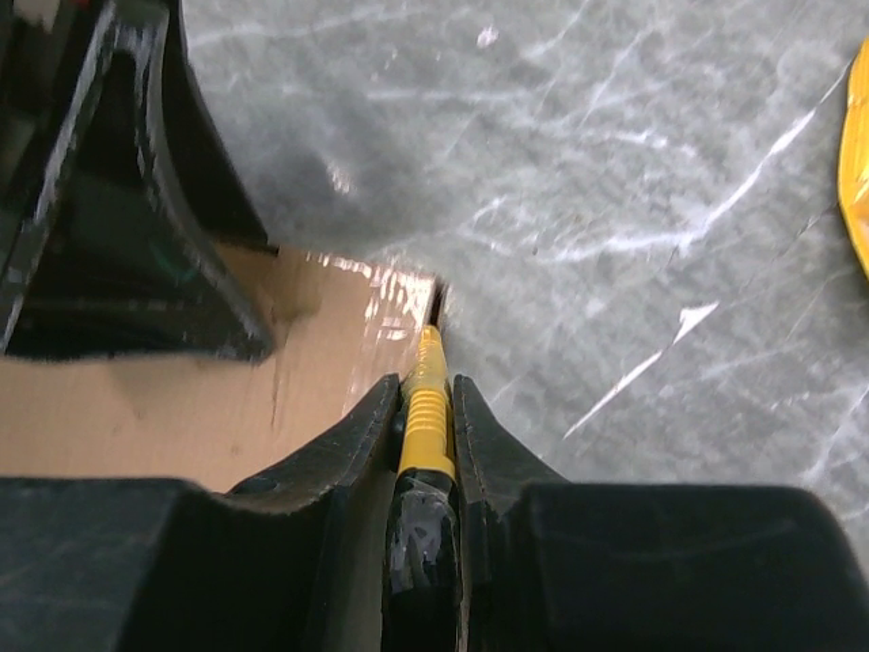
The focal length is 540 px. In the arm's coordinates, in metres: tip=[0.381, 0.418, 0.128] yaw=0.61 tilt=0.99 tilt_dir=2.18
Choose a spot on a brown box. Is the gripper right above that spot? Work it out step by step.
Brown box: at (209, 421)
Where the gripper would land: (425, 389)
Error right in the picture ≈ -0.082 m
Error up in the picture ≈ -0.012 m
Picture right, in the arm's axes = (cos(yaw), sin(yaw)) = (cos(0.61), sin(0.61)) = (0.820, 0.573)
Picture up, in the arm's axes = (-sin(yaw), cos(yaw)) = (-0.573, 0.820)
Move = error right · picture right + error up · picture up = -0.082 · (0.820, 0.573) + (-0.012) · (-0.573, 0.820) = (-0.060, -0.057) m
Goal = tip + move = (0.381, 0.418) + (-0.060, -0.057) = (0.321, 0.361) m
Length of the move = √((-0.060)² + (-0.057)²) = 0.083 m
Lined up (within 0.02 m)? 0.083 ≥ 0.02, so no
